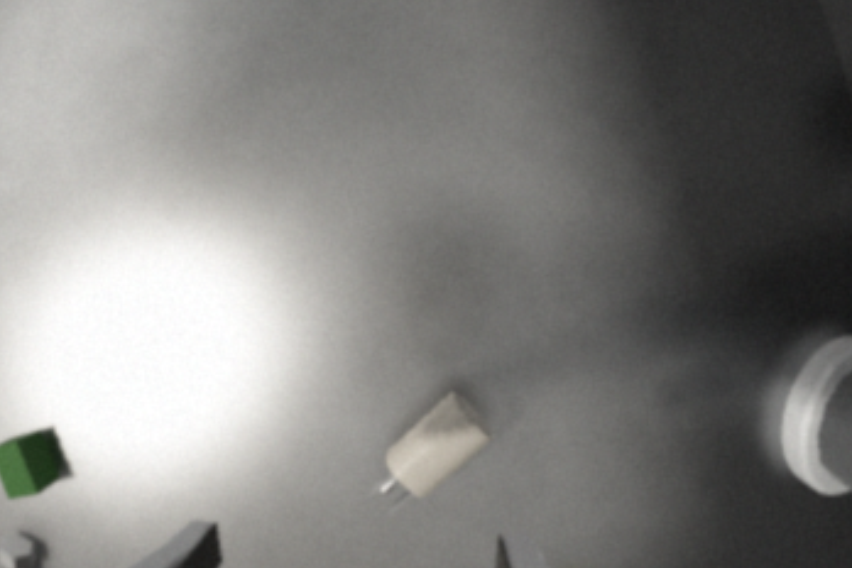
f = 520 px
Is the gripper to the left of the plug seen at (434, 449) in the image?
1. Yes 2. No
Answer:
1
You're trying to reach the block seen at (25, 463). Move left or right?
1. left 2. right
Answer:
1
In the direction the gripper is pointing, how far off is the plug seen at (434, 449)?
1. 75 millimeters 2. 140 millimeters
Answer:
1
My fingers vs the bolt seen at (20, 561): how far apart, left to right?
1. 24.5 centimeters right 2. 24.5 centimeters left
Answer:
2
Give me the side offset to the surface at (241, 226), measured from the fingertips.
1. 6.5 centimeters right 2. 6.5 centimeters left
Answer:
2
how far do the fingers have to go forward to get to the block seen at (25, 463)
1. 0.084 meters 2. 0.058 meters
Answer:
1
